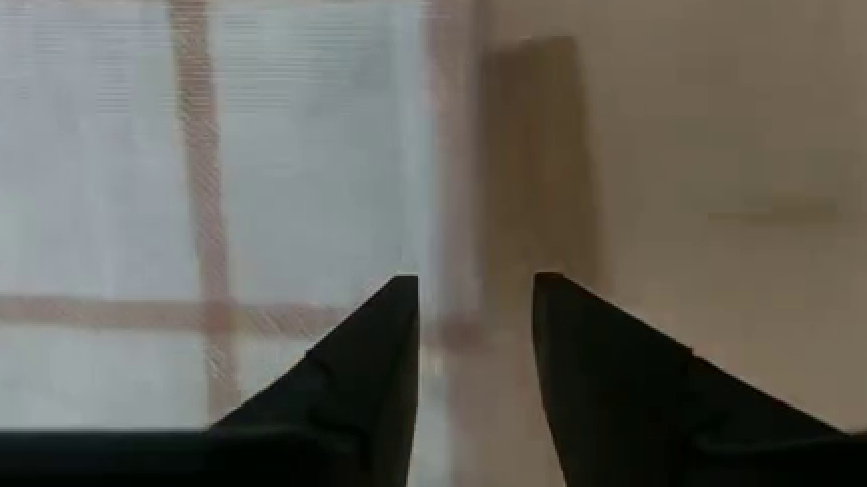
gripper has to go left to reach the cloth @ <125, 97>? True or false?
True.

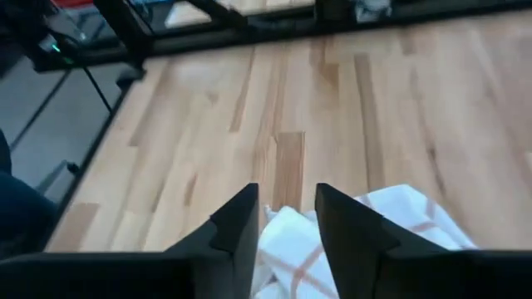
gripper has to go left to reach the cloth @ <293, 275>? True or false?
False.

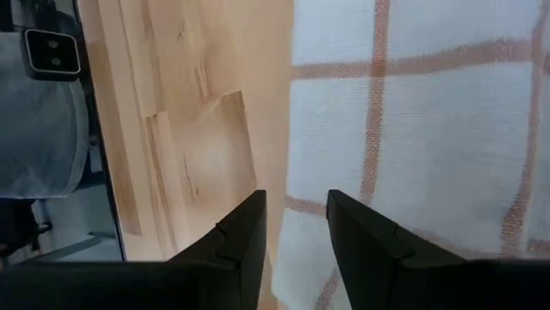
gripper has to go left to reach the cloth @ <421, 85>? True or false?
False.

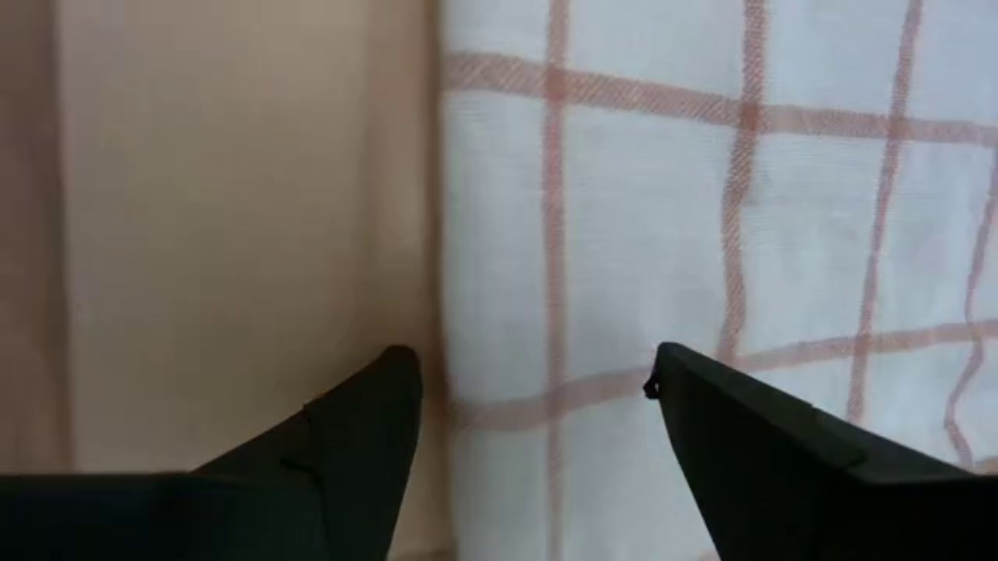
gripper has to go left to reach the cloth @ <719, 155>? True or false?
False.

